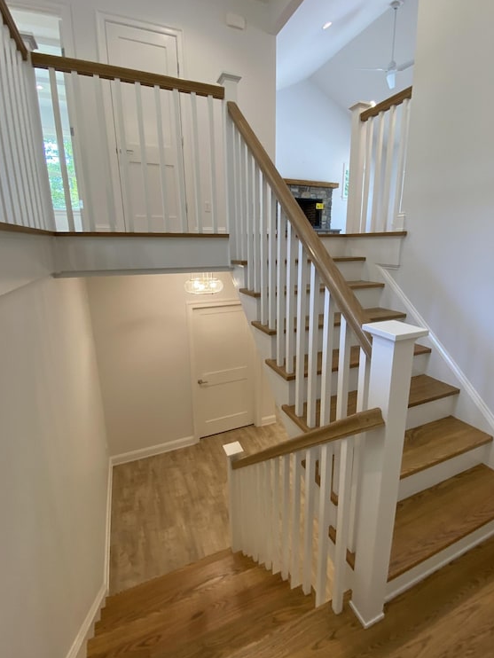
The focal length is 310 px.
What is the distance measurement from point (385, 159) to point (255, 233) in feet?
4.47

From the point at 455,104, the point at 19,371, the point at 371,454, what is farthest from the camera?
the point at 455,104

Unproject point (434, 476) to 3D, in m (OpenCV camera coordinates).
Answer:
(0.92, 0.72, 1.52)

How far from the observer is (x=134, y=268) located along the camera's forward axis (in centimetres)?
196

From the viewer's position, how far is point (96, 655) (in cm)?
153

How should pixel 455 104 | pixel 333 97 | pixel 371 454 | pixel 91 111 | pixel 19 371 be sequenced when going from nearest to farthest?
pixel 371 454 < pixel 19 371 < pixel 455 104 < pixel 91 111 < pixel 333 97

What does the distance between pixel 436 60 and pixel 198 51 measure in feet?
7.04

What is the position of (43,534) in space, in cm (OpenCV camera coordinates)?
(-80, 81, 132)

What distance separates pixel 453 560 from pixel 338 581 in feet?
1.92

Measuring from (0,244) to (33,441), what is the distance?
0.77 m

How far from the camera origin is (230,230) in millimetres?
2084

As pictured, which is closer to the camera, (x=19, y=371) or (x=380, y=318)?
(x=19, y=371)

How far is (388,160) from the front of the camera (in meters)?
2.12

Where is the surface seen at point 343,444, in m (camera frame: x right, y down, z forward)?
(0.34, 0.39, 1.07)

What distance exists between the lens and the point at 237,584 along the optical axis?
182 centimetres

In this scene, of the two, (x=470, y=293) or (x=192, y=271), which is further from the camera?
(x=192, y=271)

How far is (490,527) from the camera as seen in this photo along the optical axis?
56.3 inches

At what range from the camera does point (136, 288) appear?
3.50 meters

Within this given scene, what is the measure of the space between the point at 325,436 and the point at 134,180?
273 centimetres

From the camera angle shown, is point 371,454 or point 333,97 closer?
point 371,454

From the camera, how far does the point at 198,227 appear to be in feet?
6.61

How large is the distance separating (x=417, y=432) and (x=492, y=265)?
3.18 ft

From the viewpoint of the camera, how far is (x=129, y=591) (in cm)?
221
